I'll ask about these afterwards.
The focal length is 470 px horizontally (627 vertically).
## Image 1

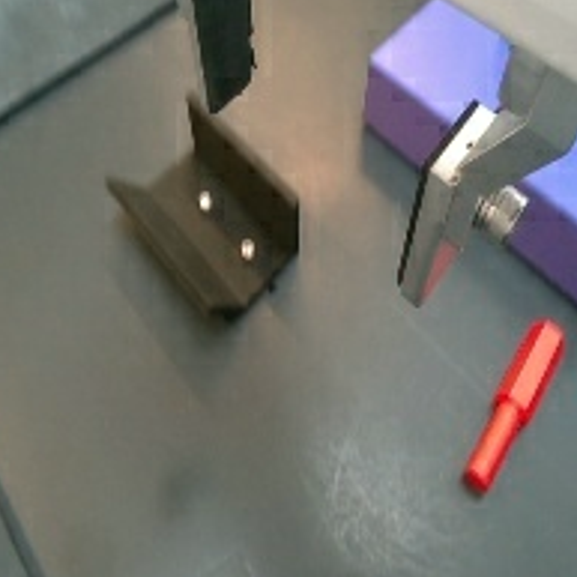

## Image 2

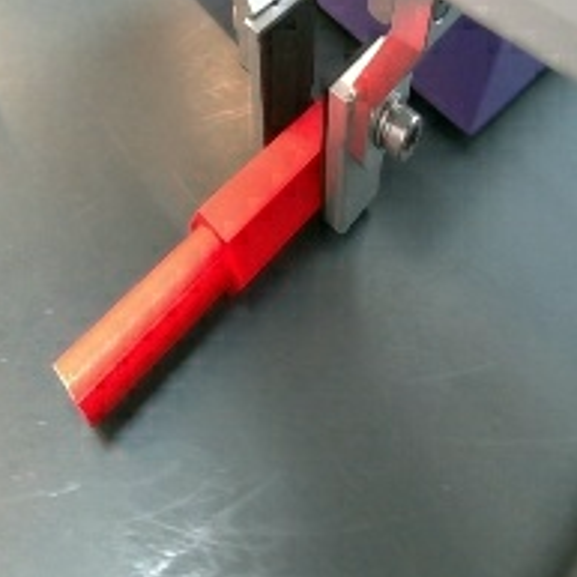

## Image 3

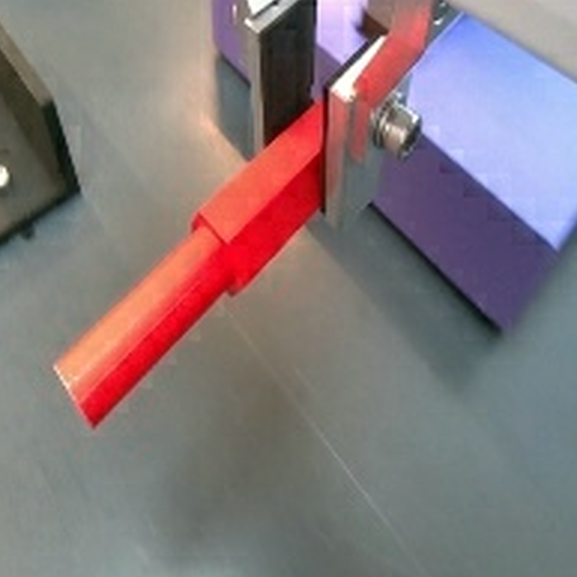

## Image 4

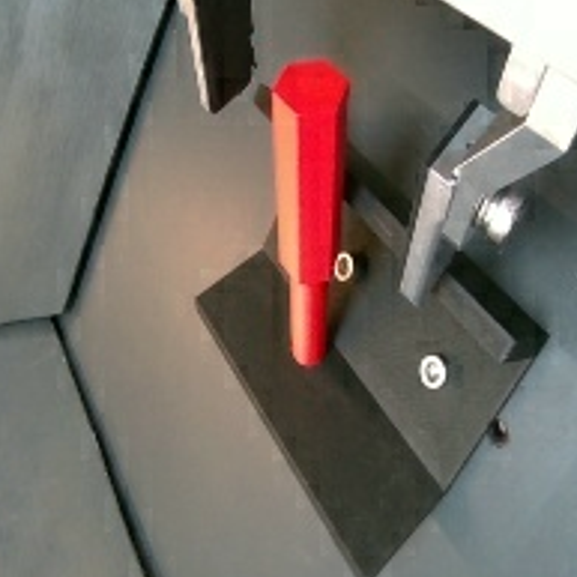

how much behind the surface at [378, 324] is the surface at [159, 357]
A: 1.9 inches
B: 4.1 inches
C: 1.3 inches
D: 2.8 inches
B
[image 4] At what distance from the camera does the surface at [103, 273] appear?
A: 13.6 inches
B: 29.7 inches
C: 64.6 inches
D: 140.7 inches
A
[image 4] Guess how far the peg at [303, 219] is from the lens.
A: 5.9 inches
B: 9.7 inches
A
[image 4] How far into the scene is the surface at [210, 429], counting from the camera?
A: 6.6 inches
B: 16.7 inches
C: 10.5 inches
C
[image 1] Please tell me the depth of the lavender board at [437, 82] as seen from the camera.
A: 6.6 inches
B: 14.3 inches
B
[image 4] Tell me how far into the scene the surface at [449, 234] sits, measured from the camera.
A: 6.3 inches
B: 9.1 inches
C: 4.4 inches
C
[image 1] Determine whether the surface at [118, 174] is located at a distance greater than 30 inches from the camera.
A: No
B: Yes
A
